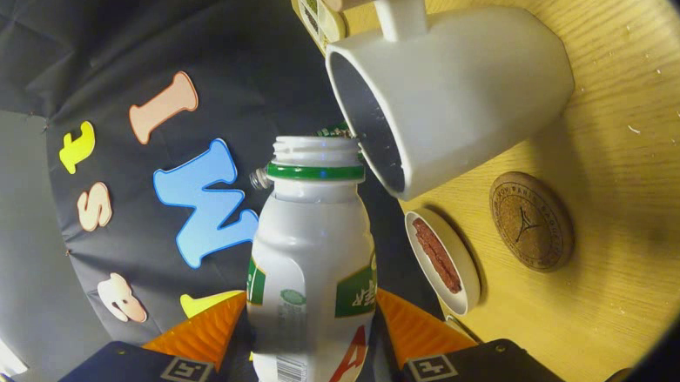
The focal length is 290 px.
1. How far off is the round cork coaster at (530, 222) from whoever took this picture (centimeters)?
19.8 cm from the camera.
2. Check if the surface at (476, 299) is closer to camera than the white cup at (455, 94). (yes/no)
no
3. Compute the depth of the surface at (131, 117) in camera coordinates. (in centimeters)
Roughly 75.5 cm.
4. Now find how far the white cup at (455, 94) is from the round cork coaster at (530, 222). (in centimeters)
Just about 16.5 cm.
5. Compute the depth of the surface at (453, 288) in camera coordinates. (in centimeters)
41.8 cm or so.
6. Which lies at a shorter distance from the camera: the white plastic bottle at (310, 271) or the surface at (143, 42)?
Closer: the white plastic bottle at (310, 271)
